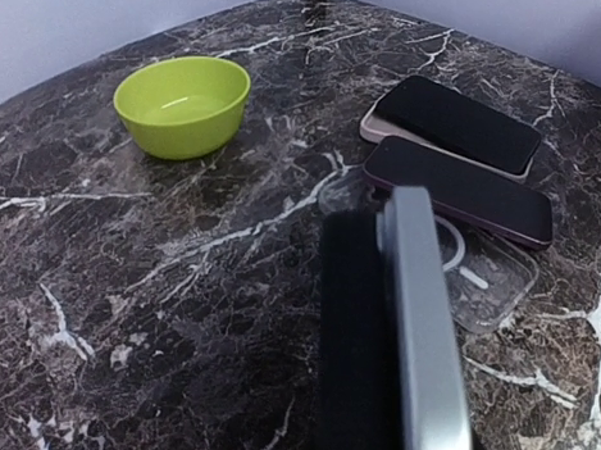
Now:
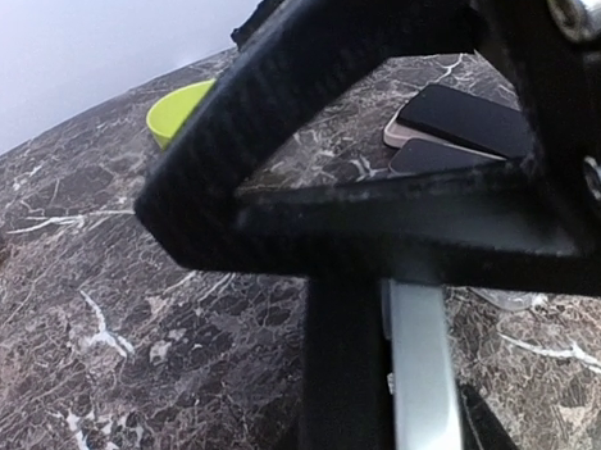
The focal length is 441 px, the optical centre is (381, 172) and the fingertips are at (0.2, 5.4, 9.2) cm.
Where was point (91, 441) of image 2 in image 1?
[53, 449]
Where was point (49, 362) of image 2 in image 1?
[9, 361]
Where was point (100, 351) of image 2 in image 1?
[60, 353]
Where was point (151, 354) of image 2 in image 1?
[112, 359]
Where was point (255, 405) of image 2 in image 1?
[217, 420]
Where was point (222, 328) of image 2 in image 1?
[184, 335]
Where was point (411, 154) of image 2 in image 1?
[389, 154]
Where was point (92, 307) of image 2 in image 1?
[52, 302]
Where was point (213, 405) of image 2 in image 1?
[174, 417]
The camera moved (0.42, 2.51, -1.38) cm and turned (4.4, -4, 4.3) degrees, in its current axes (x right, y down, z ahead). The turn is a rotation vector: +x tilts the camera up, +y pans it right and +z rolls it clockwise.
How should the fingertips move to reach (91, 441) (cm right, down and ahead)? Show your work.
Match in image 1: (53, 449)
Lens distortion: too large to triangulate
Depth ≈ 15.8 cm
Right of the camera ≈ -14.5 cm
Down from the camera ≈ 13.5 cm
Offset = (right, down, depth) − fingertips = (-14.5, 13.5, 15.8) − (0.2, 5.4, 9.2) = (-14.7, 8.1, 6.6) cm
If I closed now, would that point be between the fingertips? no
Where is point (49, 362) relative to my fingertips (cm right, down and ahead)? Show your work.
Match in image 1: (9, 361)
Lens distortion: too large to triangulate
Depth ≈ 19.0 cm
Right of the camera ≈ -19.5 cm
Down from the camera ≈ 11.1 cm
Offset = (right, down, depth) − fingertips = (-19.5, 11.1, 19.0) − (0.2, 5.4, 9.2) = (-19.7, 5.7, 9.8) cm
If I closed now, would that point be between the fingertips? no
